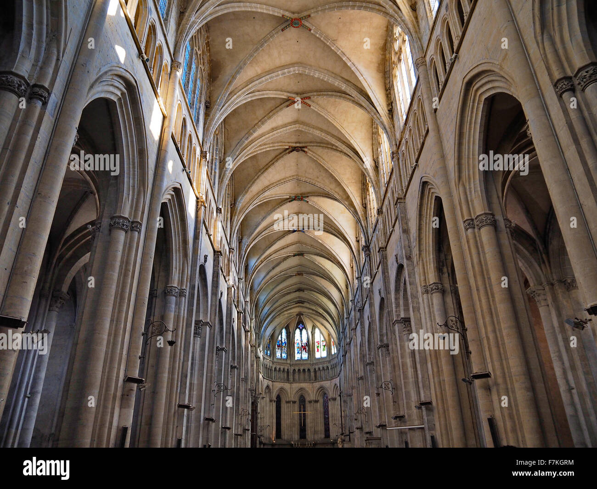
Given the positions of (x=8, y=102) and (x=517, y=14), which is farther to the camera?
(x=517, y=14)

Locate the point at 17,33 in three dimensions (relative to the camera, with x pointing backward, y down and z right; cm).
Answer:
(-693, -334, -445)

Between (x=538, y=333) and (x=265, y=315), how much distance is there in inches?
1250

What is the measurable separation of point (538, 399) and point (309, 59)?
59.4ft

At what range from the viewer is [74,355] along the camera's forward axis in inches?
362

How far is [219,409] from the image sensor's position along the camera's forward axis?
22.9m

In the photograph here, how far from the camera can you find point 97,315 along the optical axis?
959 cm

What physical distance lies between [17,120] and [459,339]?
520 inches

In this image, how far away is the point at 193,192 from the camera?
17469 mm

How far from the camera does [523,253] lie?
17.8 metres

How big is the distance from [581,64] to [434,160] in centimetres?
656

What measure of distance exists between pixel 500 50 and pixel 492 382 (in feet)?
23.5

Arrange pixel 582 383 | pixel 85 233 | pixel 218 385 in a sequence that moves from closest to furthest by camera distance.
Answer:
pixel 582 383
pixel 85 233
pixel 218 385

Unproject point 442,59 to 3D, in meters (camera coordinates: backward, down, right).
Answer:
(-13.57, -5.74, 4.44)

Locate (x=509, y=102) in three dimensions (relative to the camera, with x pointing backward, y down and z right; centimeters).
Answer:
(-1101, -356, 531)

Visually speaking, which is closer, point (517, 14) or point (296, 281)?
point (517, 14)

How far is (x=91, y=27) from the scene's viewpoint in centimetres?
843

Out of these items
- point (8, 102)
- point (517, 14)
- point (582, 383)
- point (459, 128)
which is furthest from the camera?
point (582, 383)

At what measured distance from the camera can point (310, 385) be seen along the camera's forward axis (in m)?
56.2

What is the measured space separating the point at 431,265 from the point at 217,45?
549 inches

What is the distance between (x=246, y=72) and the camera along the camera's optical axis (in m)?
21.4

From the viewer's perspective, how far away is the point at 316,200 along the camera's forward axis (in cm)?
3297

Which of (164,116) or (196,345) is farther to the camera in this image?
(196,345)
